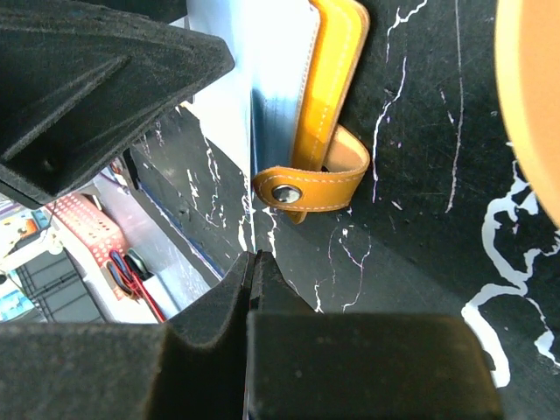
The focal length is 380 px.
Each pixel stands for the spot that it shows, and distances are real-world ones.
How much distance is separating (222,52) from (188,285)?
0.43 meters

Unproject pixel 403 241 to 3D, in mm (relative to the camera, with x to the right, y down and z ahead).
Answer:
(45, 11, 140)

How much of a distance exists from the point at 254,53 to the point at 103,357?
0.13 m

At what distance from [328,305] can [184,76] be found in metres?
0.14

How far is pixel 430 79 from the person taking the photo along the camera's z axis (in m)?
0.10

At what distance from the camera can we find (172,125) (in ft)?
0.88

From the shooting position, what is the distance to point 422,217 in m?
0.13

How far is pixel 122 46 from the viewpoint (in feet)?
0.37

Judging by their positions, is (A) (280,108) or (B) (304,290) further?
(B) (304,290)

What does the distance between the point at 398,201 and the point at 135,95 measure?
97mm

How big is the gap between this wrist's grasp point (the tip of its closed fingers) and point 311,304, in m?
0.09

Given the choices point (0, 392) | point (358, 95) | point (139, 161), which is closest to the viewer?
point (0, 392)

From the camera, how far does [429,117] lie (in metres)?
0.11

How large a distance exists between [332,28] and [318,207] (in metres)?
0.06

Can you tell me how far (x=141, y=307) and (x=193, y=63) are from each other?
837 millimetres

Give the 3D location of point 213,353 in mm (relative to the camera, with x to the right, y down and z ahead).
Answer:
(-8, 17, 43)

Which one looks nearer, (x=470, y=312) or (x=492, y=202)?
(x=492, y=202)

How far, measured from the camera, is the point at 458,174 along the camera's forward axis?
0.11 metres

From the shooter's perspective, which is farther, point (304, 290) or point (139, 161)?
point (139, 161)

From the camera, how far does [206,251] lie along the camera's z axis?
0.36 metres

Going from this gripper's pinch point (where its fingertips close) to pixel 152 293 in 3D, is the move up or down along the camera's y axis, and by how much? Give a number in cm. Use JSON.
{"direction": "down", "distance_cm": 14.1}

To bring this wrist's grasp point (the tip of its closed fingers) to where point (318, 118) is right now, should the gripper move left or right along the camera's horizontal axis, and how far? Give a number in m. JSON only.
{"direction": "right", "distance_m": 0.023}

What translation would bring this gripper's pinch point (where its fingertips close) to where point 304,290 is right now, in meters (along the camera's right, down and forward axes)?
(0.025, 0.029, 0.079)

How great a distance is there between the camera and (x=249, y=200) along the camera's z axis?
228 mm

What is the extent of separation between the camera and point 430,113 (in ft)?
0.35

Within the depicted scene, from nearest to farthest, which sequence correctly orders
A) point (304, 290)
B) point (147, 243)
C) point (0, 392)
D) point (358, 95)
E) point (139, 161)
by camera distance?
point (0, 392), point (358, 95), point (304, 290), point (139, 161), point (147, 243)

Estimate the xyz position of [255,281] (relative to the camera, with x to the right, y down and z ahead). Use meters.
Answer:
(-0.007, 0.020, 0.107)
